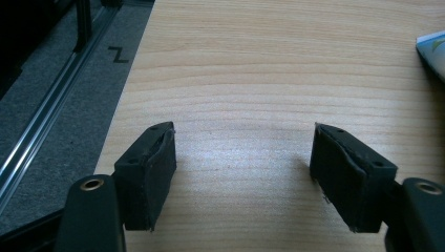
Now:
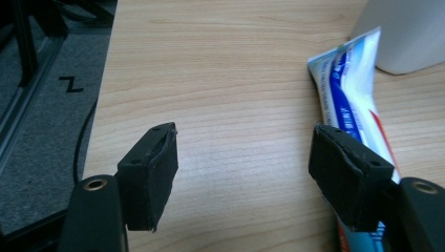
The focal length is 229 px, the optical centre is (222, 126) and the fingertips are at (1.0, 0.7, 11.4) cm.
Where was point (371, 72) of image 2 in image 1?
out of view
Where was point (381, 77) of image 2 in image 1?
out of view
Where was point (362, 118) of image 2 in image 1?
out of view
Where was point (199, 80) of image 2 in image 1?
[263, 50]
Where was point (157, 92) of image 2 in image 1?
[208, 59]
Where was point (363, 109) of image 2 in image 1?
out of view
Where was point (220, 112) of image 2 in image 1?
[288, 95]
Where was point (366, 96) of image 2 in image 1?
out of view
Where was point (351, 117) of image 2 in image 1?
out of view
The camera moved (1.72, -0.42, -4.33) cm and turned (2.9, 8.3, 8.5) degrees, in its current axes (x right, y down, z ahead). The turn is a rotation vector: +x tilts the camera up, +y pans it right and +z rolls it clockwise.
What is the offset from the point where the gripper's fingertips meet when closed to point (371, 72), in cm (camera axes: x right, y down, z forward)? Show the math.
In image 1: out of view, so can't triangulate
Estimated depth: about 16.8 cm
Right of the camera = (x - centre x) * depth / focal length = (371 - 222) * 16.8 / 229 = 10.9 cm
Down from the camera = (y - centre y) * depth / focal length = (72 - 126) * 16.8 / 229 = -4.0 cm
Offset = (right, down, depth) - fingertips = (10.9, -4.0, 16.8) - (1.0, 0.7, 11.4) = (9.9, -4.7, 5.4) cm
Between the fingers? no
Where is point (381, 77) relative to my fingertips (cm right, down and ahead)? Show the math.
In image 1: out of view, so can't triangulate
Estimated depth: about 20.8 cm
Right of the camera: about 14.6 cm
Down from the camera: about -4.5 cm
Offset = (right, down, depth) - fingertips = (14.6, -4.5, 20.8) - (1.0, 0.7, 11.4) = (13.6, -5.2, 9.4) cm
Between the fingers? no
